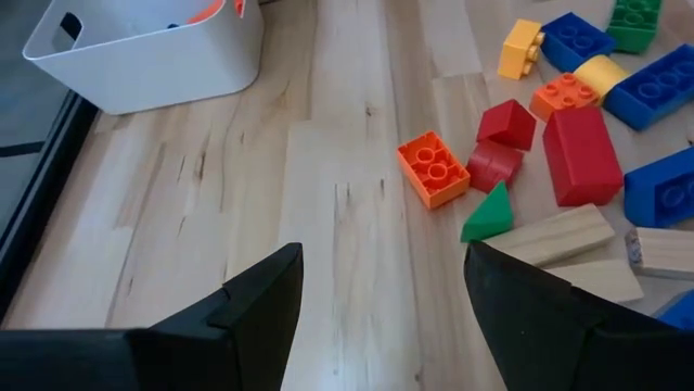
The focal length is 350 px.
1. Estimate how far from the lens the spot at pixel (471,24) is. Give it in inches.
13.3 inches.
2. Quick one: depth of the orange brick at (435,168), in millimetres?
I'd say 247 millimetres.
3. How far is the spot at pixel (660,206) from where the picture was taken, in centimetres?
That's 20.5 centimetres.
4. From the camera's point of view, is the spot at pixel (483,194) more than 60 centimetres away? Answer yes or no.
no
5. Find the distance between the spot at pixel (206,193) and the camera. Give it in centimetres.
It's 29.9 centimetres away.
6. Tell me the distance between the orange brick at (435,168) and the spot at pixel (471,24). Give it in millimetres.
Approximately 182 millimetres.
